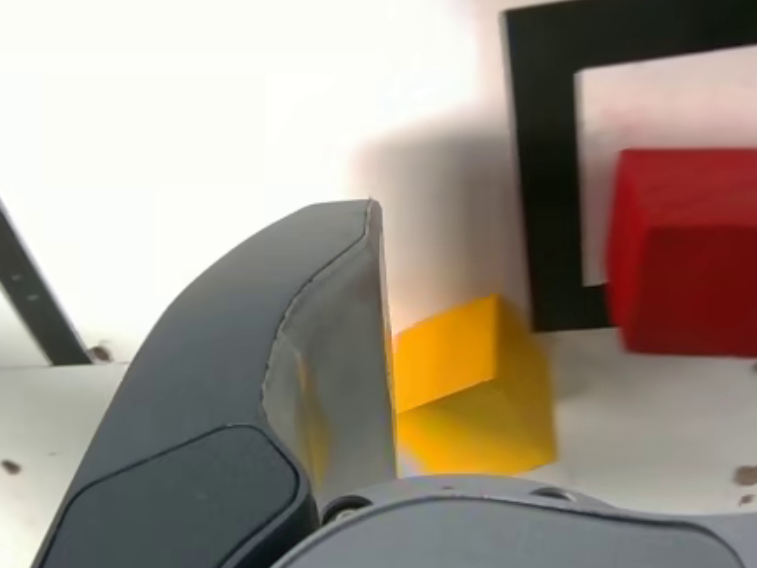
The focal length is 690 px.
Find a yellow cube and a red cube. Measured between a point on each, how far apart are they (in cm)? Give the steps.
Yellow cube: at (472, 387), depth ≈ 19.3 cm
Red cube: at (717, 242), depth ≈ 15.7 cm
Offset across the image ≈ 6.5 cm
Depth offset = 19.3 − 15.7 = 3.6 cm
Total distance = √(offset across the image² + depth offset²) = √(6.5² + 3.6²) = 7.4 cm
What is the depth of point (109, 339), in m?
0.260
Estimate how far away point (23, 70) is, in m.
0.199
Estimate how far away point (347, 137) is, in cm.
19.7
